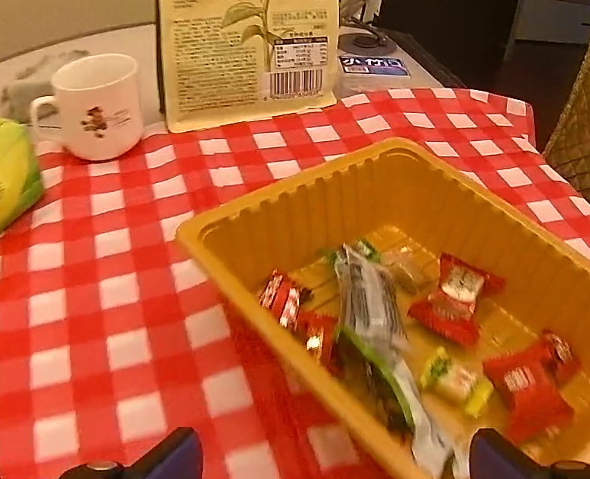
Q: how far behind the surface at (110, 429), depth-wise, is the surface at (544, 13)?
A: It's 263.3 centimeters farther away.
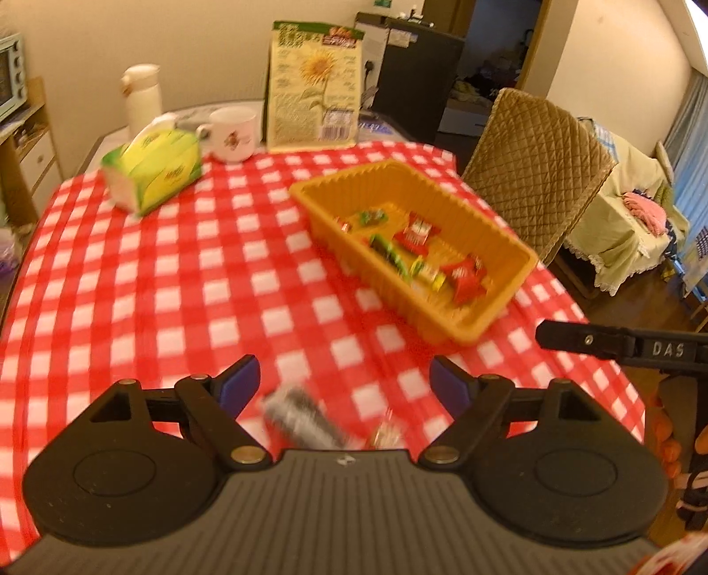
Q: how far behind the surface at (398, 481), depth-wise, is the surface at (337, 369)?
A: It's 25.6 centimeters farther away.
